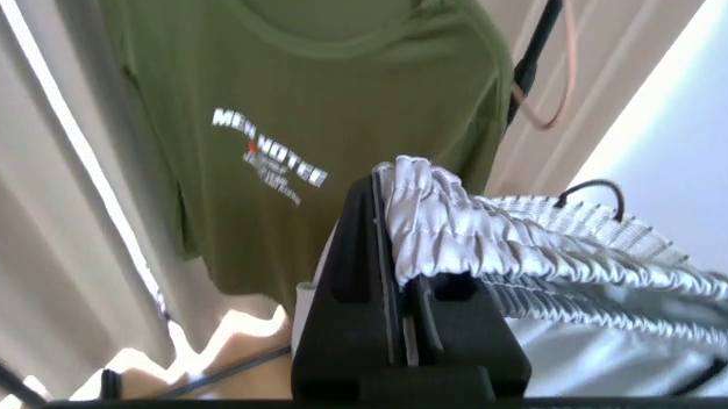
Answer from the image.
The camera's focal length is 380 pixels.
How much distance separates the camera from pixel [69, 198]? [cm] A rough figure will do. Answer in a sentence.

In camera coordinates, pixel [69, 198] has a depth of 52 cm.

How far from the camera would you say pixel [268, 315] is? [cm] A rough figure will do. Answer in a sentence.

The z-distance from the camera to pixel [268, 315] is 100 cm.

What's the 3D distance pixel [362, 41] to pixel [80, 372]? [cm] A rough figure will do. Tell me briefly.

Straight-line distance, pixel [362, 41] to pixel [80, 372]: 98 cm.

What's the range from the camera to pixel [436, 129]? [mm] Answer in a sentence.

In this image, the depth of pixel [436, 129] is roughly 247 mm.

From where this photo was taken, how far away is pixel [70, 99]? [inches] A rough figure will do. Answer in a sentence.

From the lens, pixel [70, 99] is about 17 in away.

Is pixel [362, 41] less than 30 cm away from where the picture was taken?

yes

